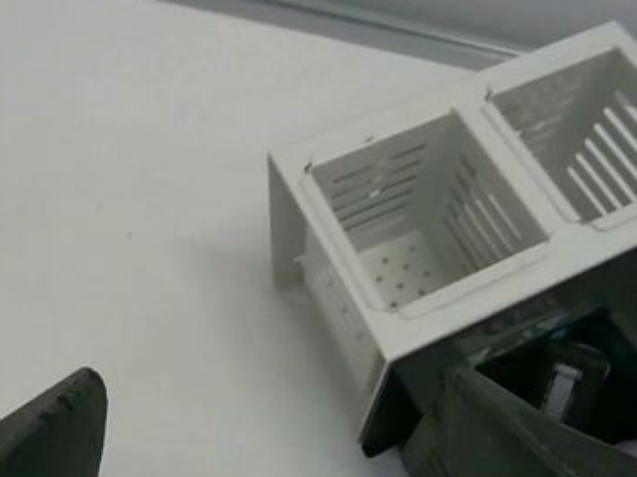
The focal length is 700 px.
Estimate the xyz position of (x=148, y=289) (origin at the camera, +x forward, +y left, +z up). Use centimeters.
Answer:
(41.2, 10.1, -3.0)

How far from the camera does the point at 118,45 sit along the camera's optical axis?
51.0cm

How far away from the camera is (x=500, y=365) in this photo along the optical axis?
0.269m

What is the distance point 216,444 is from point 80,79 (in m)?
0.279

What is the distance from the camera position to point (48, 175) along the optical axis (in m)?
0.450

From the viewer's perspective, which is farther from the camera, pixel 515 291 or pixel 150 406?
pixel 150 406

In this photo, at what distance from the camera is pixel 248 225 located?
1.433ft

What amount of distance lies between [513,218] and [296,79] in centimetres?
23.9

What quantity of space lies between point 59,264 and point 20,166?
0.082 m

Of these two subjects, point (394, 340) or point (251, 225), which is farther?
point (251, 225)

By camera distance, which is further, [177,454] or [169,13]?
[169,13]

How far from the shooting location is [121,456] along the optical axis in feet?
1.184

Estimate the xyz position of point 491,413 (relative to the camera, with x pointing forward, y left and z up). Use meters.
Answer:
(0.115, -0.029, -0.029)

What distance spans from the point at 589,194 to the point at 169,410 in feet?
0.864

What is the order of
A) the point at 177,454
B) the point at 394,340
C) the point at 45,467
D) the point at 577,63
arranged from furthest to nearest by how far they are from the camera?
the point at 177,454, the point at 577,63, the point at 394,340, the point at 45,467

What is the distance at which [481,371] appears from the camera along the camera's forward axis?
0.266 meters

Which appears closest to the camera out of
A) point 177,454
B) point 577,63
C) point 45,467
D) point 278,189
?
point 45,467

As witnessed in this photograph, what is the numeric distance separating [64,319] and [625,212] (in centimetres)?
29.9

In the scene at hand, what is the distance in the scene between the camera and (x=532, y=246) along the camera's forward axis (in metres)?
0.286

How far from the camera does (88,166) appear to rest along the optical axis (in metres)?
0.455

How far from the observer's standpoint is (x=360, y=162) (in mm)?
319

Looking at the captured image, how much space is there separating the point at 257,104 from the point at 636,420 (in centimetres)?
31.4

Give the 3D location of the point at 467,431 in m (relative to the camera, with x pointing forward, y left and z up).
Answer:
(0.130, -0.028, -0.036)
